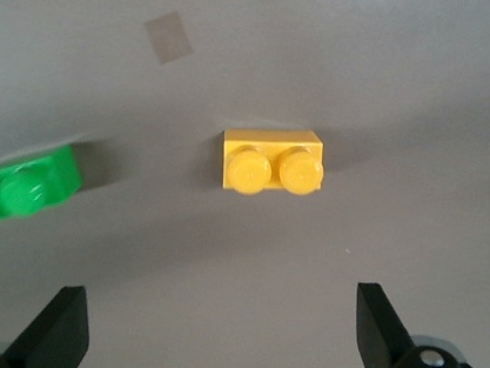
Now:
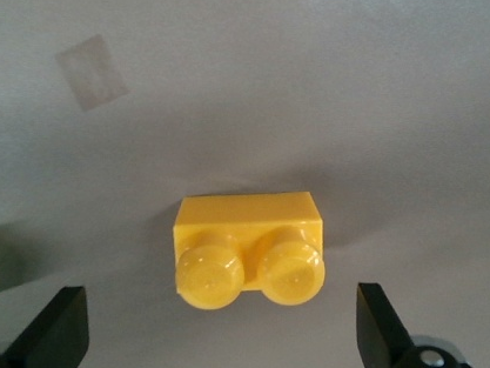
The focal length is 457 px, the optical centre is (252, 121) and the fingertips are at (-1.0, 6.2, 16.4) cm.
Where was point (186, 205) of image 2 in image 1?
[228, 132]
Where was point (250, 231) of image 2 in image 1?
[274, 147]
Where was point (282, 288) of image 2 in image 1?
[295, 182]
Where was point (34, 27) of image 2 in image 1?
[130, 3]
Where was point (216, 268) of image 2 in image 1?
[253, 165]
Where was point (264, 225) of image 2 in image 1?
[284, 144]
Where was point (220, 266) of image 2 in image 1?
[255, 163]
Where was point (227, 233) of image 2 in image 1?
[259, 147]
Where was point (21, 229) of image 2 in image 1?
[110, 145]
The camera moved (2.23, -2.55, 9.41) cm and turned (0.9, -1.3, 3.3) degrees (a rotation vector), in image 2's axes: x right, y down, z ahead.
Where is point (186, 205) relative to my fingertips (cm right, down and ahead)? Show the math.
In image 1: (228, 132)
Lens distortion: small
Without the rotation = (228, 132) rotated by (-0.9, 1.3, -3.3) degrees = (239, 140)
Shift in y = 140 − 205 = -65 px
Pixels from centre = 140 − 121 = 19 px
Depth = (focal length × move down − pixels from centre × move ahead) ÷ shift = (457 × (-2.55) − 19 × 9.41) ÷ (-65) = (-1165.35 − 178.79) ÷ (-65) = -1344.14 ÷ (-65) = 20.7 cm
Right of the camera = (x − centre x) × depth ÷ focal length = (186 − 252) × 20.7 ÷ 457 = -3.0 cm
Down from the camera = (y − centre y) × depth ÷ focal length = (205 − 121) × 20.7 ÷ 457 = 3.8 cm
From the fingertips = (right, down, depth) − fingertips = (-3.0, 3.8, 20.7) − (-1.0, 6.2, 16.4) = (-2.0, -2.4, 4.3) cm
Is that point where the fingertips would close? no
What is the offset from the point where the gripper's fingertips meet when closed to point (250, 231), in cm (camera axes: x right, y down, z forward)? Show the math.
In image 1: (274, 147)
Lens distortion: small
Without the rotation = (274, 147) rotated by (-0.9, 1.3, -3.3) degrees = (286, 153)
Shift in y = 153 − 231 = -78 px
Pixels from centre = 153 − 121 = 32 px
Depth = (focal length × move down − pixels from centre × move ahead) ÷ shift = (457 × (-2.55) − 32 × 9.41) ÷ (-78) = (-1165.35 − 301.12) ÷ (-78) = -1466.47 ÷ (-78) = 18.8 cm
Right of the camera = (x − centre x) × depth ÷ focal length = (250 − 252) × 18.8 ÷ 457 = -0.1 cm
Down from the camera = (y − centre y) × depth ÷ focal length = (231 − 121) × 18.8 ÷ 457 = 4.5 cm
From the fingertips = (right, down, depth) − fingertips = (-0.1, 4.5, 18.8) − (-1.0, 6.2, 16.4) = (0.9, -1.7, 2.4) cm
Is that point where the fingertips would close? no
